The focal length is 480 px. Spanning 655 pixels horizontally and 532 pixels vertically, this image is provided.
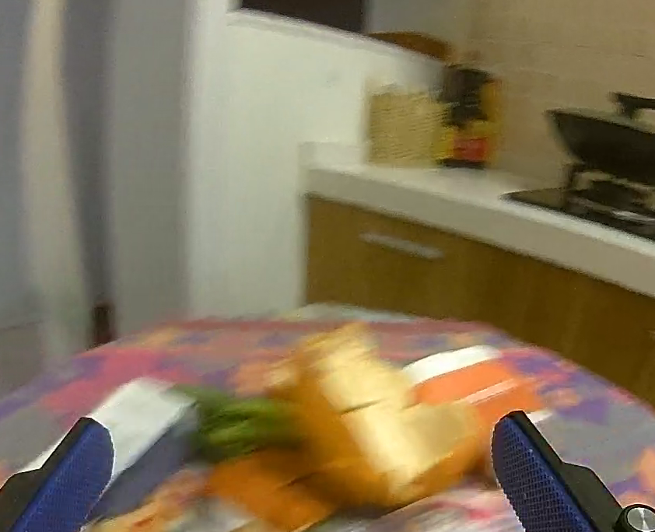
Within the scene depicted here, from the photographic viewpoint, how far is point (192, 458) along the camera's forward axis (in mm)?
291

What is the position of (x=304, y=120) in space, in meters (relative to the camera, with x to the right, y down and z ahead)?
(-0.039, -0.262, 0.832)

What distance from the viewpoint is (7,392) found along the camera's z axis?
1351 millimetres

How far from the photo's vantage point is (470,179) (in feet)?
2.91

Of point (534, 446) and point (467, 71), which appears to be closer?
point (534, 446)

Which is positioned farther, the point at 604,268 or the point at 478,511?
the point at 604,268

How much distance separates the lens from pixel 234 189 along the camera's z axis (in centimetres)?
75.8

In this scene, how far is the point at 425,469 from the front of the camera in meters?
0.23

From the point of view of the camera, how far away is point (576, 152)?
2.505ft

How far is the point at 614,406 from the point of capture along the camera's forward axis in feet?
1.20

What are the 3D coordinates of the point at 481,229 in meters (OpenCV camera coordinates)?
(0.219, -0.052, 0.652)

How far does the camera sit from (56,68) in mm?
765

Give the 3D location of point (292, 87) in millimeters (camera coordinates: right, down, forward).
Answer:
(-59, -311, 792)

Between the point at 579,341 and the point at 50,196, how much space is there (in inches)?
37.68

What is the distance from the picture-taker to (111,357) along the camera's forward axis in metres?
0.40

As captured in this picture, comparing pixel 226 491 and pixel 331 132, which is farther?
pixel 331 132

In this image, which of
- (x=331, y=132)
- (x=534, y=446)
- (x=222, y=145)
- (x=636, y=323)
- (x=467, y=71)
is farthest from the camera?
(x=467, y=71)

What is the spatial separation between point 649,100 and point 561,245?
39.9cm

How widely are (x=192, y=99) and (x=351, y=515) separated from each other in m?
0.59

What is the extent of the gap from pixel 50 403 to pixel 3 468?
82 mm

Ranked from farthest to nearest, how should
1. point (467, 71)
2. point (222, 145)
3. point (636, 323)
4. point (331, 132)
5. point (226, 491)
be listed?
1. point (467, 71)
2. point (331, 132)
3. point (222, 145)
4. point (636, 323)
5. point (226, 491)

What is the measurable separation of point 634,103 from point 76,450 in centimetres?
94.2
